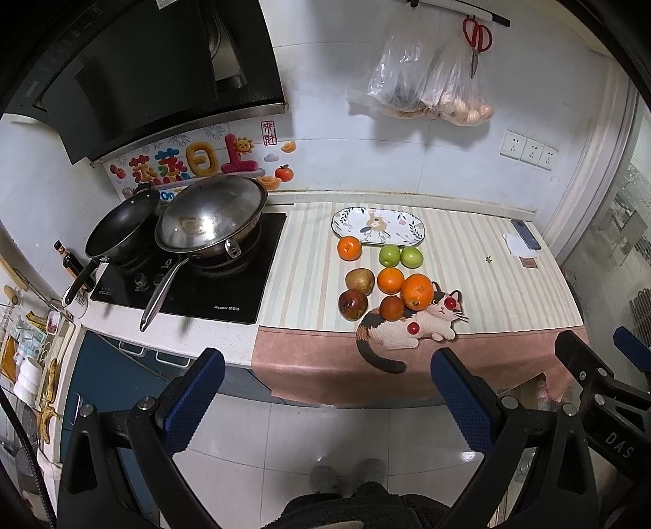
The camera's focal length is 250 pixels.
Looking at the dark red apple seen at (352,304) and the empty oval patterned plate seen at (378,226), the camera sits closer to the dark red apple.
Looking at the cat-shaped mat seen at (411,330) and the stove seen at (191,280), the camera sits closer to the cat-shaped mat.
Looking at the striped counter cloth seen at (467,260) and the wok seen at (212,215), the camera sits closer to the wok.
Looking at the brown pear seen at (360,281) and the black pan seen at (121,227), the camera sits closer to the brown pear.
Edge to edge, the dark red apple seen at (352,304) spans 6.2 cm.
